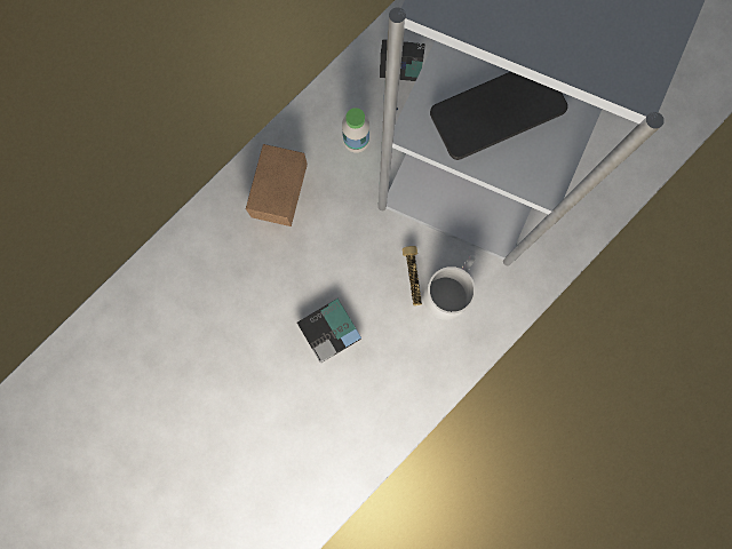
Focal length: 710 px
What's the as-the-crow-flies distance from the box at [277, 185] to the mug at [450, 292]? Round it.
33 centimetres

From where this photo was taken, how far away is the box at [277, 185]? Round it.
115 centimetres

How far away does the bolt at [413, 273] sit from the point where this was shot? Round it.
117 centimetres

Report the depth value at the mug at [450, 292]. Round it.
118 centimetres

Tell me the distance from the viewpoint to the bottle at [356, 130]. Round it.
114 centimetres

distance from camera to pixel [130, 10]? Round it.
197 centimetres

